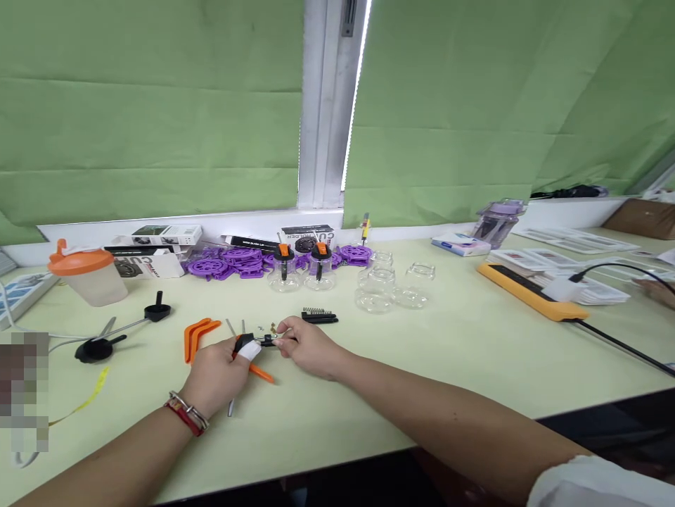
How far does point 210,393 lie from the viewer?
0.723ft

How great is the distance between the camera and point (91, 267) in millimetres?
337

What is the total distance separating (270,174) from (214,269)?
369mm

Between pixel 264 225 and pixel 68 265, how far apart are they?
436 millimetres

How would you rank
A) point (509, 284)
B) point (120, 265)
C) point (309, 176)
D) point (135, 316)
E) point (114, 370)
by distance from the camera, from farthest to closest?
point (309, 176), point (509, 284), point (120, 265), point (135, 316), point (114, 370)

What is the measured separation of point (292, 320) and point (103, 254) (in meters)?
0.40

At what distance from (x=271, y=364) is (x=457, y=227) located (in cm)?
83.8

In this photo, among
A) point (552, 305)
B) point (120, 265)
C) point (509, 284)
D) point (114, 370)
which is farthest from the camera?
point (509, 284)

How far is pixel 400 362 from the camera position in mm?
371

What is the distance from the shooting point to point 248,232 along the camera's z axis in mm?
626

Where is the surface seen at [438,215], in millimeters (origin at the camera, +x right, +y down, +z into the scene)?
(327, -168, 837)

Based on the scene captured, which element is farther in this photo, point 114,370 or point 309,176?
point 309,176

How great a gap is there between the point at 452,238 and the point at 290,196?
0.56 m

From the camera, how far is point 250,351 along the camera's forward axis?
0.29 metres

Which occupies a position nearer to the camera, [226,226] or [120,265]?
[120,265]

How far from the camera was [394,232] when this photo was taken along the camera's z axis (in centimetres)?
80.8

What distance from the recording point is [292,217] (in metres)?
0.66

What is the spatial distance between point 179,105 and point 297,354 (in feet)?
2.14

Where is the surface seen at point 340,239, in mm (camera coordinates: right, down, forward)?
(3, -60, 746)

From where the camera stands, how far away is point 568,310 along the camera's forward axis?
519 mm

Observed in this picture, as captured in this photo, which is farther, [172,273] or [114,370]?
[172,273]

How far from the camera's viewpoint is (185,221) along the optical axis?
55.3cm

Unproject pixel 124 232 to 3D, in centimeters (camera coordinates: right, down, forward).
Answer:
(-50.8, -6.7, 44.9)
